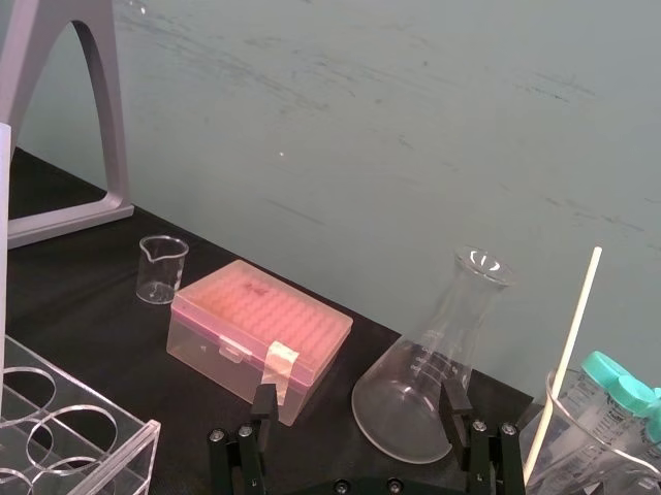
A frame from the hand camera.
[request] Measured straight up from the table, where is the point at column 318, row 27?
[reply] Approx. 258 mm
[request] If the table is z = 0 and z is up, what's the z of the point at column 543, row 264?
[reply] Approx. 60 mm
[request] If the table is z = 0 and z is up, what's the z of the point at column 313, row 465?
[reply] Approx. 0 mm
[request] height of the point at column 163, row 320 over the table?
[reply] Approx. 0 mm
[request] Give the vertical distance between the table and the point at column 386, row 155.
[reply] Approx. 119 mm
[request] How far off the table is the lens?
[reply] Approx. 234 mm
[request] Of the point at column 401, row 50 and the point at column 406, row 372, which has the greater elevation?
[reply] The point at column 401, row 50
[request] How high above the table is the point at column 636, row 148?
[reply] Approx. 252 mm
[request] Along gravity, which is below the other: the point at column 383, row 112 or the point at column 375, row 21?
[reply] The point at column 383, row 112
